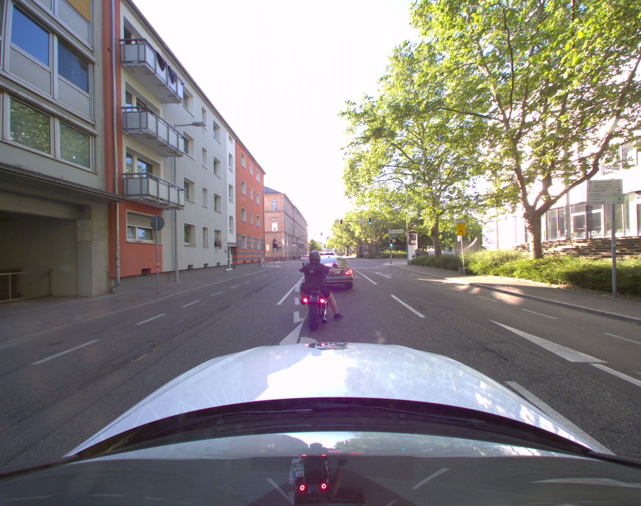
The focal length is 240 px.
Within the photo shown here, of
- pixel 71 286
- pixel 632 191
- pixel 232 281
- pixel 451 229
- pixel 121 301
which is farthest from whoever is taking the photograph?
pixel 451 229

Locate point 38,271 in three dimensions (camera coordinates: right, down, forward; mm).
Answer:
(-10404, 729, 8704)

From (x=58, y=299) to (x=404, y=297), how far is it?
38.8ft

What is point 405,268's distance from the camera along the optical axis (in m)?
21.6

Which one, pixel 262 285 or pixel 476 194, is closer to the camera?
pixel 262 285

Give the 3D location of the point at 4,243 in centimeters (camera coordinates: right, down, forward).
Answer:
(-1216, -30, 909)

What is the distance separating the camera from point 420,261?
23199mm

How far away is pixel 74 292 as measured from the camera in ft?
29.7

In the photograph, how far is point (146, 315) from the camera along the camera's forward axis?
21.5ft

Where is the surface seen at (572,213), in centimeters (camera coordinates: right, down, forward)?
(2216, -338, 2148)

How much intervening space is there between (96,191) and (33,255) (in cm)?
419

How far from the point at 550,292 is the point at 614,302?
175cm

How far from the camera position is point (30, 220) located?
9.08 m

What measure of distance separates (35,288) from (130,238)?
331 cm

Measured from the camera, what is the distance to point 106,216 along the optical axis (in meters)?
9.38

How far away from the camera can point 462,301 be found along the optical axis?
7.50 metres

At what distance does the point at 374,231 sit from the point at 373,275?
45.3 meters

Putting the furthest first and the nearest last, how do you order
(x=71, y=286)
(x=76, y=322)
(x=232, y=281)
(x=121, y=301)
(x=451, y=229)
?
(x=451, y=229), (x=232, y=281), (x=71, y=286), (x=121, y=301), (x=76, y=322)

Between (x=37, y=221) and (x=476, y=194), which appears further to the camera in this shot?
(x=476, y=194)

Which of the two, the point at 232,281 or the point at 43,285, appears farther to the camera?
the point at 232,281

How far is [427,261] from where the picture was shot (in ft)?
69.4

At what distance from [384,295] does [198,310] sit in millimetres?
5978

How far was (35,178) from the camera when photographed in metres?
6.39
